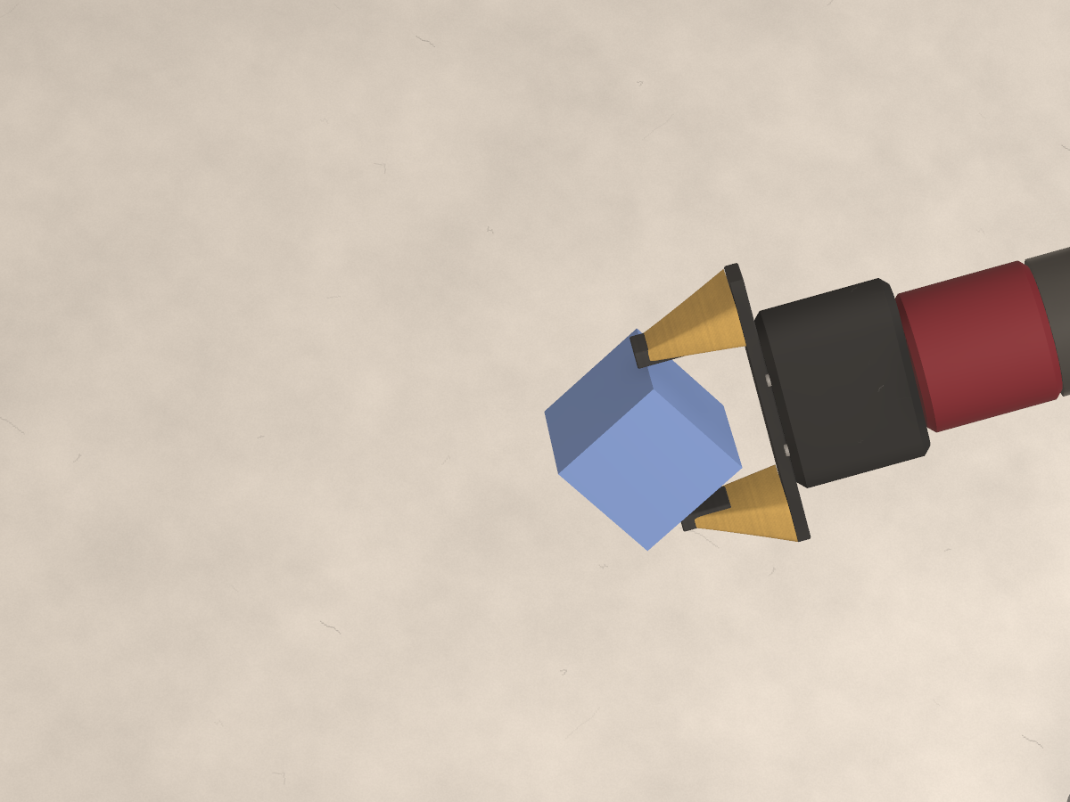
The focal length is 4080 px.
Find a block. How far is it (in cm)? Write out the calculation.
Location: (641, 443)
Endpoints: (583, 376), (699, 504)
Size in the image = √((699 - 583)² + (504 - 376)²) = 173 px
Physical size ≈ 7.4 cm
Depth = focal length × physical size / size in the image = 4080 × 7.4 / 173 = 174.5 cm
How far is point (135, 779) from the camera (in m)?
1.724
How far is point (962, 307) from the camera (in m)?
1.643
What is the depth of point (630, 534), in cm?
166.1
